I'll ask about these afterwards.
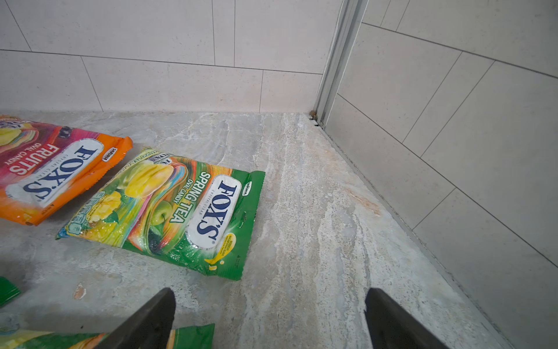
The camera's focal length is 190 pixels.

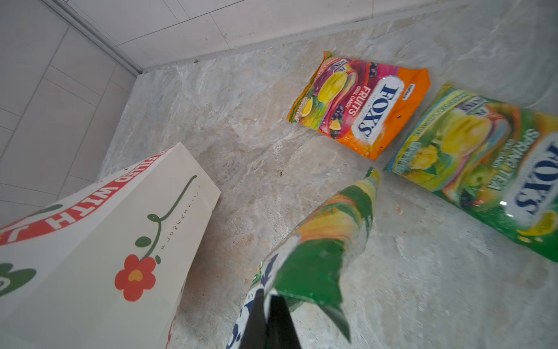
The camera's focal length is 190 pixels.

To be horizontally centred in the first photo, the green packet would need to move right.
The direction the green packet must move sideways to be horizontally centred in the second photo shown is left.
